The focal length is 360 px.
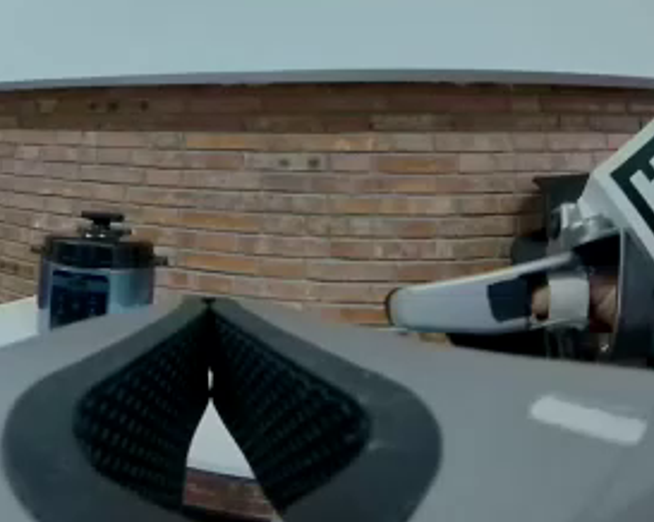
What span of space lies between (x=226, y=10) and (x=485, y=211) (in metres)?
0.929

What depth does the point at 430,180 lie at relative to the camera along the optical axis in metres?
1.040

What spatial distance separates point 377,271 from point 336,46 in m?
0.614

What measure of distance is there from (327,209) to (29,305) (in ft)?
2.787

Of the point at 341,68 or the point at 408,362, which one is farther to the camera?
the point at 341,68

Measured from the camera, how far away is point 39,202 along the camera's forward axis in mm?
950

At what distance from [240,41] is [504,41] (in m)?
0.730

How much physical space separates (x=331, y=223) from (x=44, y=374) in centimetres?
98.0

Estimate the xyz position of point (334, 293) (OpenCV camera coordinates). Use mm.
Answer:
(20, 88, 1056)

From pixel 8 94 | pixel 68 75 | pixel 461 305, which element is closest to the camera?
pixel 461 305

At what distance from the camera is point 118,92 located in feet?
3.035

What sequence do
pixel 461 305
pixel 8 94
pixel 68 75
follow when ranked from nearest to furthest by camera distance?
pixel 461 305 → pixel 68 75 → pixel 8 94

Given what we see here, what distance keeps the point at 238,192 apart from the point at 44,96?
2.617 feet

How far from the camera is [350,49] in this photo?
841 millimetres

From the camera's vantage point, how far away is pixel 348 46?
84.0 centimetres

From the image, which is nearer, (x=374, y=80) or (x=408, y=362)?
(x=408, y=362)

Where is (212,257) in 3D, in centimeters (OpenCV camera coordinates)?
(-31.9, 0.1, 101.8)

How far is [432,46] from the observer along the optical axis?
0.860 meters

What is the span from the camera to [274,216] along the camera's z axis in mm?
1017

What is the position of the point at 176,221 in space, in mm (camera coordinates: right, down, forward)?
(-429, -97, 996)

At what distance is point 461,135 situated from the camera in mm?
1033

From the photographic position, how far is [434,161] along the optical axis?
103.6cm
